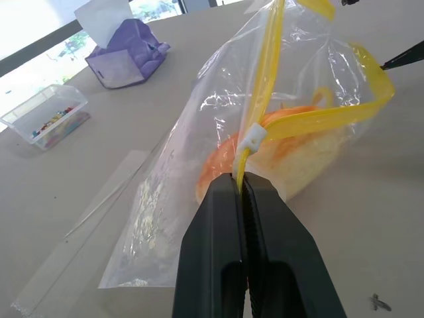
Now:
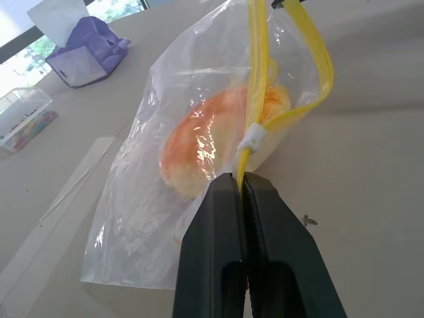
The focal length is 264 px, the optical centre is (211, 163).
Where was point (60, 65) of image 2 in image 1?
[99, 66]
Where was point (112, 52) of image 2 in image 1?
[152, 57]
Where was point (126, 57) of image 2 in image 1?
[164, 62]
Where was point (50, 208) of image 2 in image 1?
[78, 223]
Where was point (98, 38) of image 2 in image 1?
[140, 42]
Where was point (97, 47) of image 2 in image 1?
[138, 51]
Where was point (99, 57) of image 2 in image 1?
[139, 62]
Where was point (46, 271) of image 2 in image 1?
[70, 299]
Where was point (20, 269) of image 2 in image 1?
[43, 290]
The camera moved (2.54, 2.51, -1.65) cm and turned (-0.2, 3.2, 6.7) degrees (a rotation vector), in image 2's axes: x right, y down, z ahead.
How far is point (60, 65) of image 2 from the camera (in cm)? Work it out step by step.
Same point in image 1: (99, 66)
Lens distortion: small
With the camera's turn undone = (99, 66) rotated by (0.2, -3.2, -6.7) degrees = (70, 77)
Parallax in y = 77 - 65 = 12 px
Pixels from centre = 77 - 163 = -86 px
Depth = (focal length * move down - pixels from centre * move ahead) / parallax = (264 * 2.51 - (-86) * (-1.65)) / 12 = (662.64 - 141.9) / 12 = 520.74 / 12 = 43.4 cm
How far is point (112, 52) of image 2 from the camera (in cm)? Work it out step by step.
Same point in image 1: (152, 57)
Lens distortion: small
With the camera's turn undone = (152, 57) rotated by (0.2, -3.2, -6.7) degrees = (124, 63)
Parallax in x = 124 - 112 = 12 px
Pixels from centre = 124 - 211 = -87 px
Depth = (focal length * move right - pixels from centre * move ahead) / parallax = (264 * 2.54 - (-87) * (-1.65)) / 12 = (670.56 - 143.55) / 12 = 527.01 / 12 = 43.9 cm
